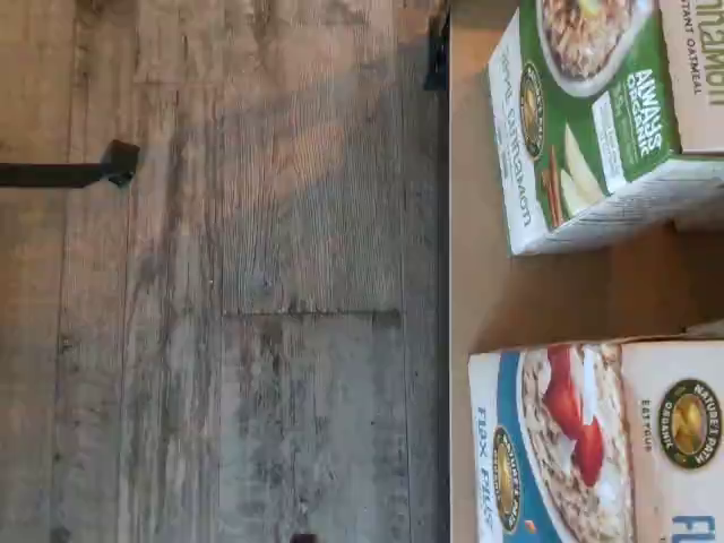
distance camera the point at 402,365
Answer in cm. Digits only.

49.7

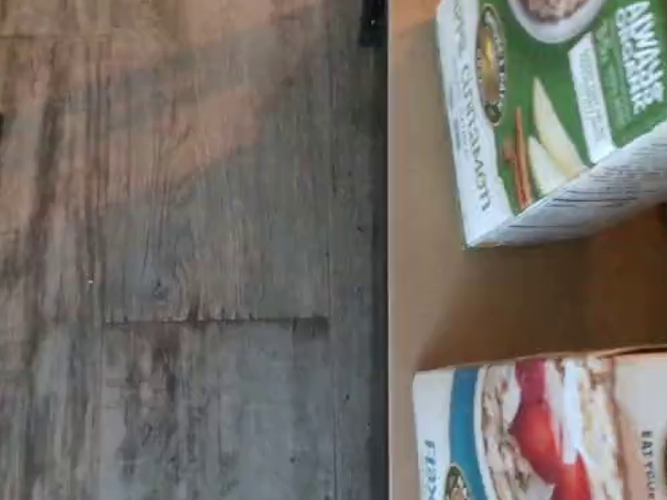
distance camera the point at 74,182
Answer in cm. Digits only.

48.3

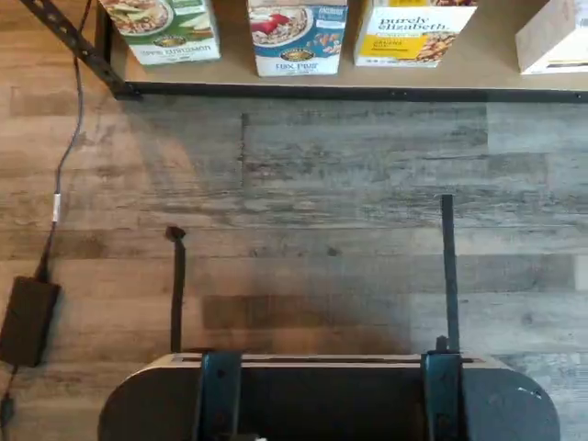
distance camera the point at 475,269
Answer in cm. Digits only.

93.6

